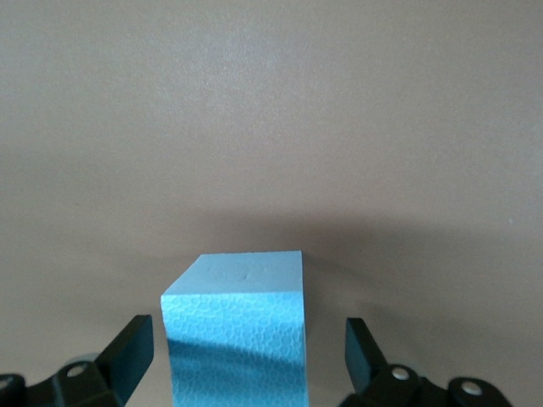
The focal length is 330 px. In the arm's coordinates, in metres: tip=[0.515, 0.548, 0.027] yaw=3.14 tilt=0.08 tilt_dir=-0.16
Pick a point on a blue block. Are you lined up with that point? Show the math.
Blue block: at (232, 311)
Spot straight below the gripper: (252, 324)
Error right in the picture: about -0.003 m
Error up in the picture: about 0.022 m
Picture right, in the arm's axes = (cos(yaw), sin(yaw)) = (cos(3.14), sin(3.14)) = (-1.000, 0.002)
Picture up, in the arm's axes = (-sin(yaw), cos(yaw)) = (-0.002, -1.000)
Move = error right * picture right + error up * picture up = -0.003 * (-1.000, 0.002) + 0.022 * (-0.002, -1.000) = (0.003, -0.022) m
New position = tip + move = (0.515, 0.548) + (0.003, -0.022) = (0.518, 0.526) m
Length of the move = sqrt(0.003^2 + (-0.022)^2) = 0.022 m
Lined up (within 0.02 m)? 0.022 >= 0.02, so no
